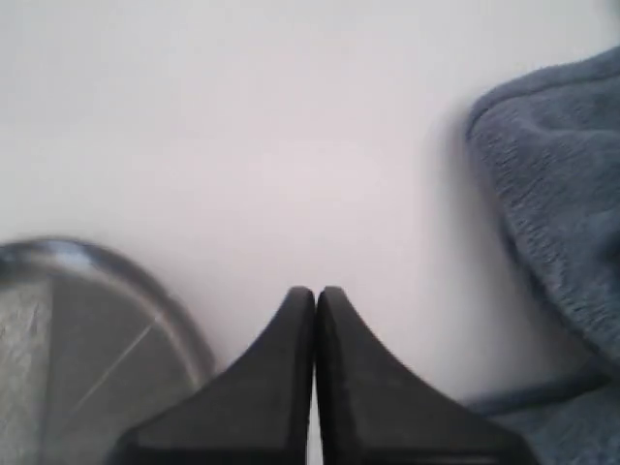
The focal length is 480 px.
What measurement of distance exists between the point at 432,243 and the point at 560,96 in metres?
0.094

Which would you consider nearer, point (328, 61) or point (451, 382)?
point (451, 382)

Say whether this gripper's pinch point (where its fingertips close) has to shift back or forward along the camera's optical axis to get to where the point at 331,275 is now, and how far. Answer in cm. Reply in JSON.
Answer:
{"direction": "forward", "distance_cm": 13.6}

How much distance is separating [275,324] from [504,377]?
6.89 inches

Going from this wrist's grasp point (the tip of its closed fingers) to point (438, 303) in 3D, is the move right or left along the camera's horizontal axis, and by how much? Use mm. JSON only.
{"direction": "right", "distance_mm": 63}

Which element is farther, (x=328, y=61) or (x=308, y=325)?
(x=328, y=61)

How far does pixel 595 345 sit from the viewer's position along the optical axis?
19.2cm

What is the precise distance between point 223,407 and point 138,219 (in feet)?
0.814

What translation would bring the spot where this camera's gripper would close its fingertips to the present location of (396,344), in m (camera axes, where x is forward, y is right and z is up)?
(0.122, 0.043, -0.033)

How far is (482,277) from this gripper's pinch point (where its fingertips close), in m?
0.144

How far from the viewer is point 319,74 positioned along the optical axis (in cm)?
27.8

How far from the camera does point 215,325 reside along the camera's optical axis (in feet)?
0.883

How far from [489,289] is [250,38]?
0.200 meters

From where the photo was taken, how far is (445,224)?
24.5 centimetres

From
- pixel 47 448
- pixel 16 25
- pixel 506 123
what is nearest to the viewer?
pixel 506 123

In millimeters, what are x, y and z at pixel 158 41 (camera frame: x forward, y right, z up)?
(312, -98, 112)

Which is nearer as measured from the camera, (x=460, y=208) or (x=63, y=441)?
(x=460, y=208)

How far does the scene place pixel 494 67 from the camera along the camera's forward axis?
251mm

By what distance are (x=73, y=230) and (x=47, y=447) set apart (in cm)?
12.7

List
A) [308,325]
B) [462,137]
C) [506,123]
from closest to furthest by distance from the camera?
[308,325] → [506,123] → [462,137]

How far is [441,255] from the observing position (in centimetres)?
24.4

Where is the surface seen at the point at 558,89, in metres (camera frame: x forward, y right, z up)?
(0.235, 0.122, 0.060)

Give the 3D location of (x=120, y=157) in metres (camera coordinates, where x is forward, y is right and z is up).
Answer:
(0.304, -0.119, 0.035)

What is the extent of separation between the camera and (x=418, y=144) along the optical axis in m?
0.256

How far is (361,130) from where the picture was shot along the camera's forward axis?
0.871 ft

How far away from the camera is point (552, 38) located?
0.246 metres

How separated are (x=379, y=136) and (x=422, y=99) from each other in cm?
3.0
